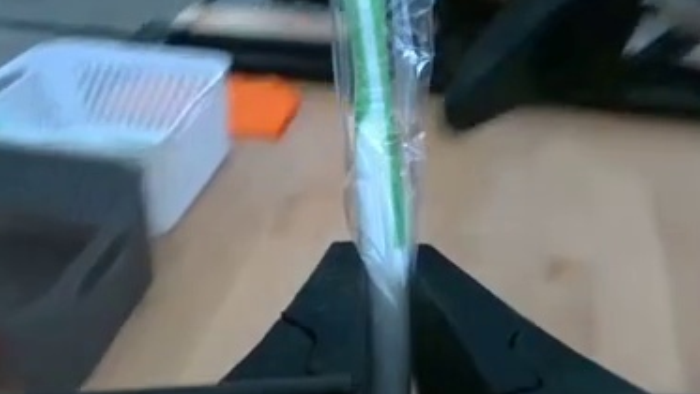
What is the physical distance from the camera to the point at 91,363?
0.360m

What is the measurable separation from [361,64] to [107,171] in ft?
1.145

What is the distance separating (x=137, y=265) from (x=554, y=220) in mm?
300

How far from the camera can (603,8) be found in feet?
0.571

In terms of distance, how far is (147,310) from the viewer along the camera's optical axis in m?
0.401

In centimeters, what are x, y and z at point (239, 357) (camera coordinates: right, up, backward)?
(-6.8, -9.7, -37.2)

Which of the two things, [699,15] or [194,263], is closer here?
[699,15]

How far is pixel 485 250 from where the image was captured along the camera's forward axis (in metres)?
0.439

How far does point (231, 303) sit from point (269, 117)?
0.748 feet

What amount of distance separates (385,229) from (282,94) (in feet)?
1.750

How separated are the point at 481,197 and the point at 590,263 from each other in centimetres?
9.6

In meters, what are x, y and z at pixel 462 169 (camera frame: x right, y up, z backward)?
(0.094, 0.023, -0.515)

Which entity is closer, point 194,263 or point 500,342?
point 500,342

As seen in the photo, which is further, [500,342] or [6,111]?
[6,111]

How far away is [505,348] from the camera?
7.0cm

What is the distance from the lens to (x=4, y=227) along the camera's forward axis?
1.529ft

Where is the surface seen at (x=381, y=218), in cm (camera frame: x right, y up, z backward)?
(0.5, -0.3, -9.4)

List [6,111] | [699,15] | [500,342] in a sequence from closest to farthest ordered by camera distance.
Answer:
[500,342]
[699,15]
[6,111]

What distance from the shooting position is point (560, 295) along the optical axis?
40.4 cm

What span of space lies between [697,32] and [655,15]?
0.048ft

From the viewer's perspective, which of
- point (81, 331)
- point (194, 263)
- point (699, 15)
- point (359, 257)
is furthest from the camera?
point (194, 263)

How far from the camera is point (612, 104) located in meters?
0.573

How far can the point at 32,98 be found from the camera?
528 millimetres
